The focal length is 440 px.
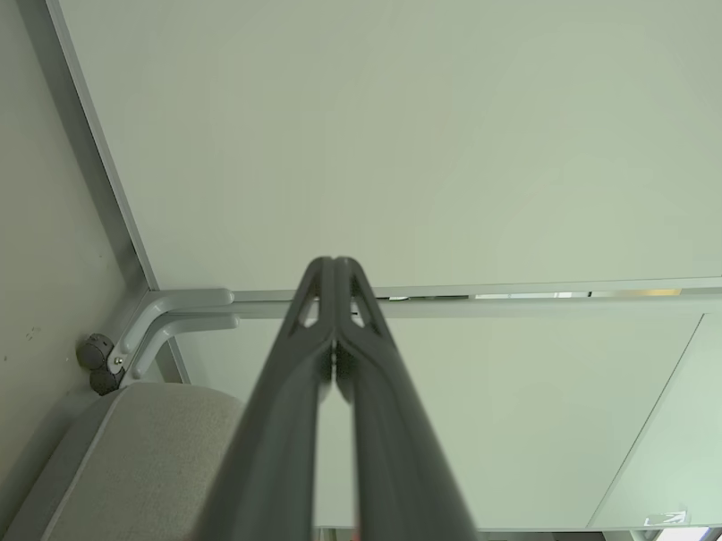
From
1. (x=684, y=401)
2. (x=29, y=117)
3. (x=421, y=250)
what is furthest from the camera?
(x=684, y=401)

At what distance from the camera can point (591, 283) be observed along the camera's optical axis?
911 mm

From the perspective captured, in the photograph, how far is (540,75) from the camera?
66.5 centimetres

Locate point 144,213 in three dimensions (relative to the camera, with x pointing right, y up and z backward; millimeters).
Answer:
(-410, 109, -793)

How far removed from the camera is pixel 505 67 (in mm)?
657

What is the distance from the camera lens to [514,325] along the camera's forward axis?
97.1cm

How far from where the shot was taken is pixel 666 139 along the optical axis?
72.8cm

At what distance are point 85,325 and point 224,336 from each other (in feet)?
0.98

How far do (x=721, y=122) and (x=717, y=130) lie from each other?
0.01 meters

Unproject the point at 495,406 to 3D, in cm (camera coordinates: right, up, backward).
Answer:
(33.0, -33.3, -112.5)

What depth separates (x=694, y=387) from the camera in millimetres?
1087

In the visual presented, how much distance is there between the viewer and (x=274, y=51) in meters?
0.63

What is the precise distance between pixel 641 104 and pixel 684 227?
27.5 cm

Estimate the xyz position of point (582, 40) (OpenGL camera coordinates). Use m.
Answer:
(0.322, 0.334, -0.636)

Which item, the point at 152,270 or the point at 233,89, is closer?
the point at 233,89

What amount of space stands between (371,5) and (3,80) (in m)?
0.55

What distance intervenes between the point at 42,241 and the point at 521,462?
1.27m

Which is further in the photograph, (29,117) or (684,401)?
(684,401)

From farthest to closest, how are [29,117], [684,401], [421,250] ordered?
[684,401] → [421,250] → [29,117]

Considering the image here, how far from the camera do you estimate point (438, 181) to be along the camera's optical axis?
768 mm

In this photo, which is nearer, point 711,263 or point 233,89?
point 233,89

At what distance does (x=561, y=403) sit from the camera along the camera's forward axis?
1118mm

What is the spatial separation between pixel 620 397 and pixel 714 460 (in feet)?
1.44
